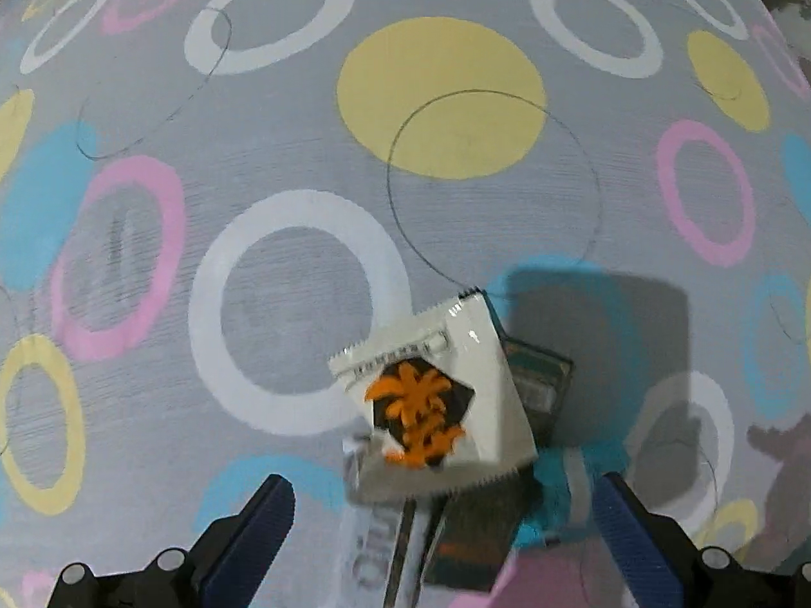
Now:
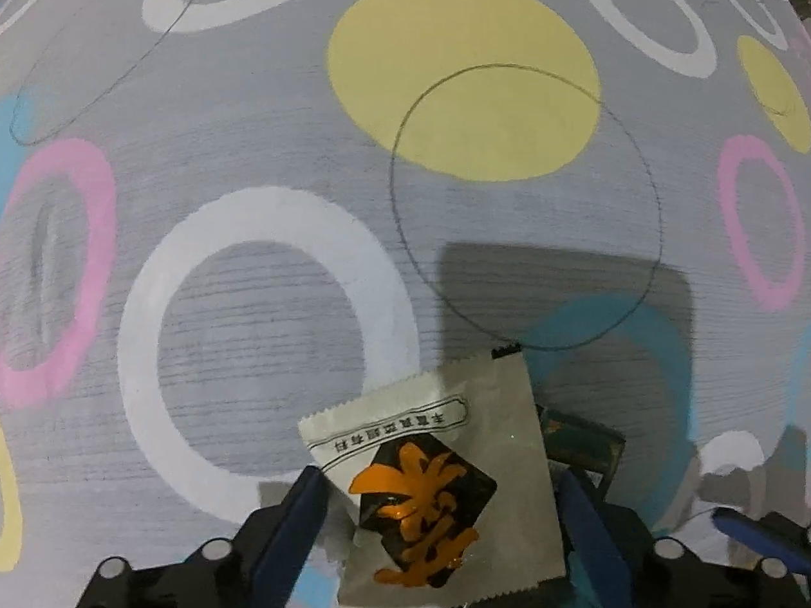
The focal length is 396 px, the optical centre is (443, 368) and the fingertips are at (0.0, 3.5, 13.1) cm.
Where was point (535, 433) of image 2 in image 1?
[499, 355]
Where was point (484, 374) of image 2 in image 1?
[457, 313]
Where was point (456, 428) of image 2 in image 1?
[440, 352]
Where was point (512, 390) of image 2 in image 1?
[479, 324]
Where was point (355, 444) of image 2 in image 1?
[368, 369]
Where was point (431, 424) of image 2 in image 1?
[421, 350]
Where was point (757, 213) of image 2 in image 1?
[700, 187]
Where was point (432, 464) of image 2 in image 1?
[423, 378]
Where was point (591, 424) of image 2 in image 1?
[543, 349]
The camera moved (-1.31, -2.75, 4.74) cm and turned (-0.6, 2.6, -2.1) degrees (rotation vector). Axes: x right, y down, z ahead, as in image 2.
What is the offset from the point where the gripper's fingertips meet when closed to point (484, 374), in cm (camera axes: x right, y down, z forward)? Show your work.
In image 1: (457, 313)
Lens distortion: small
Corrected for the turn = (457, 313) rotated by (0.6, -2.6, 2.1) degrees = (441, 309)
Parallax in y = 309 - 374 = -65 px
Pixels from centre = 309 - 368 = -59 px
Depth = (focal length × move down - pixels from centre × move ahead) / parallax = (396 × (-2.75) - (-59) × 4.74) / (-65) = (-1089 - (-279.66)) / (-65) = -809.34 / (-65) = 12.5 cm
Right of the camera = (x - centre x) × depth / focal length = (484 - 443) × 12.5 / 396 = 1.3 cm
Down from the camera = (y - centre y) × depth / focal length = (374 - 368) × 12.5 / 396 = 0.2 cm
Offset = (right, down, depth) - fingertips = (1.3, 0.2, 12.5) - (0.0, 3.5, 13.1) = (1.3, -3.3, -0.6) cm
Is that point where the fingertips would close? no
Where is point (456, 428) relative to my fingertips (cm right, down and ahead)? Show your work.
In image 1: (440, 352)
Lens distortion: small
Corrected for the turn = (440, 352) rotated by (0.6, -2.6, 2.1) degrees = (423, 347)
Parallax in y = 347 - 428 = -81 px
Pixels from centre = 347 - 368 = -21 px
Depth = (focal length × move down - pixels from centre × move ahead) / parallax = (396 × (-2.75) - (-21) × 4.74) / (-81) = (-1089 - (-99.54)) / (-81) = -989.46 / (-81) = 12.2 cm
Right of the camera = (x - centre x) × depth / focal length = (456 - 443) × 12.2 / 396 = 0.4 cm
Down from the camera = (y - centre y) × depth / focal length = (428 - 368) × 12.2 / 396 = 1.8 cm
Offset = (right, down, depth) - fingertips = (0.4, 1.8, 12.2) - (0.0, 3.5, 13.1) = (0.4, -1.7, -0.9) cm
Is that point where the fingertips would close? maybe
